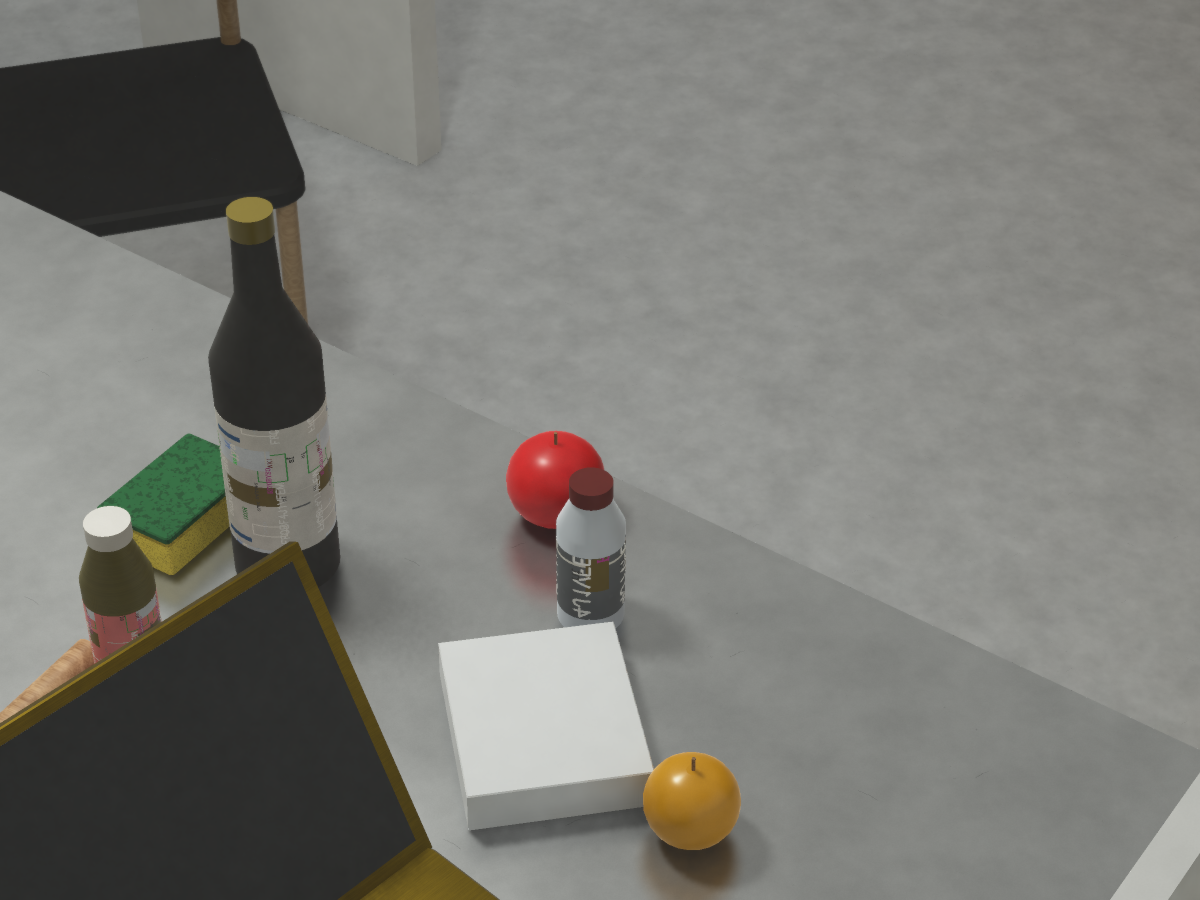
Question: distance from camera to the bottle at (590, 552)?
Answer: 1.54 m

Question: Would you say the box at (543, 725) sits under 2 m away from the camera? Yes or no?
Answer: Yes

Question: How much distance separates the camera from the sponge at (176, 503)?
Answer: 1.64 m

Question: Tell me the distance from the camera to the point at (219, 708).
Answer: 1.32 m

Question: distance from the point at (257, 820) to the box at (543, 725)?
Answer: 0.22 m

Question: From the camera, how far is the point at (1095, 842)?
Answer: 1.44 m

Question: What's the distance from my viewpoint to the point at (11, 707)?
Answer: 1.50 m

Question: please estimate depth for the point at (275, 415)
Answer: 1.52 m

